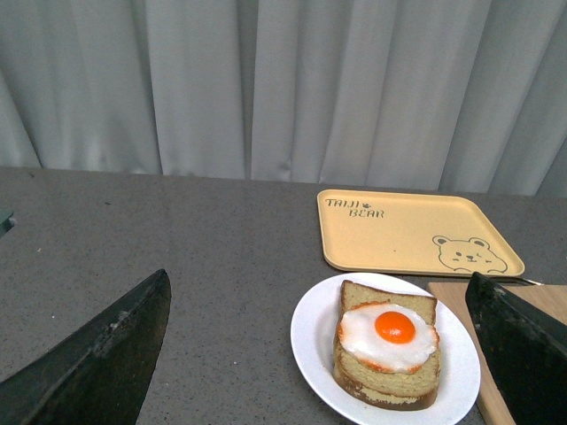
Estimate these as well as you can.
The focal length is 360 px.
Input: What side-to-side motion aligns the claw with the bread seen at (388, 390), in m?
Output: right: 0.088 meters
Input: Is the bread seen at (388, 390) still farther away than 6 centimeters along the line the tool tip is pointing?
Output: yes
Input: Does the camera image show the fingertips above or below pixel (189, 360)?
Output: above
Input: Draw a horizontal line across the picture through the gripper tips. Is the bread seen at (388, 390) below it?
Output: yes
